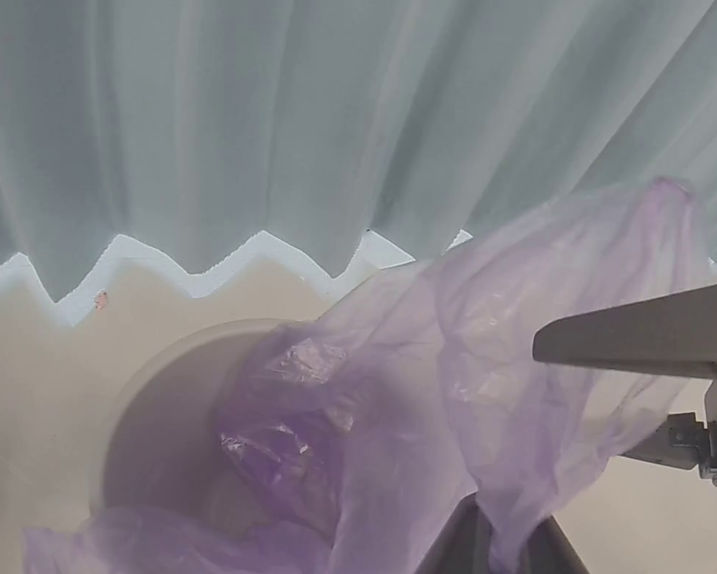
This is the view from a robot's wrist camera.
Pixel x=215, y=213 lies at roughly 53.2 centimetres from the camera.
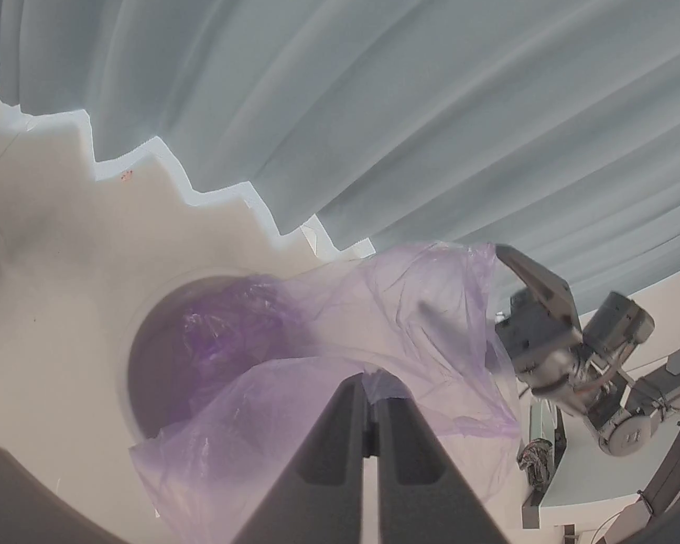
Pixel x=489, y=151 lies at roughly 41.8 centimetres from the camera.
